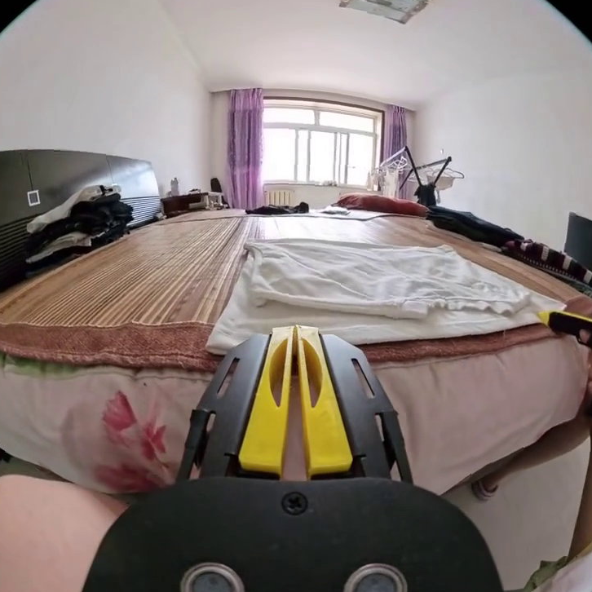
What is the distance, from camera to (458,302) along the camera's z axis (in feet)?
1.14

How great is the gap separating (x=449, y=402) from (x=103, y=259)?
93.3 centimetres

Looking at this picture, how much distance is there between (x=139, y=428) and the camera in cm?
17.2

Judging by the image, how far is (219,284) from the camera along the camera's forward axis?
1.280 ft

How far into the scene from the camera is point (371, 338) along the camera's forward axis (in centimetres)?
24.9

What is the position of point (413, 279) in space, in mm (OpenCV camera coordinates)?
(235, -39, 429)

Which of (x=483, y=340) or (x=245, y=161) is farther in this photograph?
(x=245, y=161)

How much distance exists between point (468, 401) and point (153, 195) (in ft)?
9.40

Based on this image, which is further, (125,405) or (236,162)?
(236,162)

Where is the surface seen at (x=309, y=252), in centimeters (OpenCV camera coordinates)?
(3.2, -10.5, 55.1)

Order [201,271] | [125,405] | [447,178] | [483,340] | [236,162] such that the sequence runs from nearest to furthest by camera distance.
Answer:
[125,405] → [483,340] → [201,271] → [447,178] → [236,162]

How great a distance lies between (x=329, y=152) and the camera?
166.30 inches

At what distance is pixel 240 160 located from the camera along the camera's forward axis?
152.91 inches

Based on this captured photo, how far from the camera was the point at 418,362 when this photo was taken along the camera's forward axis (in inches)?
8.97

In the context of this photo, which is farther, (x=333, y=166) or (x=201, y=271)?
(x=333, y=166)

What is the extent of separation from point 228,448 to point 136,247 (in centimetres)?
91.4

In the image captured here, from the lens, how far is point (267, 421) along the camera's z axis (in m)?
0.07

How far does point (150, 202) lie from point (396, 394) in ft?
8.73

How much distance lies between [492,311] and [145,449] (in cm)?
54.4

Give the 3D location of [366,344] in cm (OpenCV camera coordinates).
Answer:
(8.0, 5.3, 24.7)

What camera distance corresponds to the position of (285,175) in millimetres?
4375

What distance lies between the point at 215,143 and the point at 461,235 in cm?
444.3

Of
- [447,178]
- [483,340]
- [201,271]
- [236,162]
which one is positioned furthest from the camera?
[236,162]
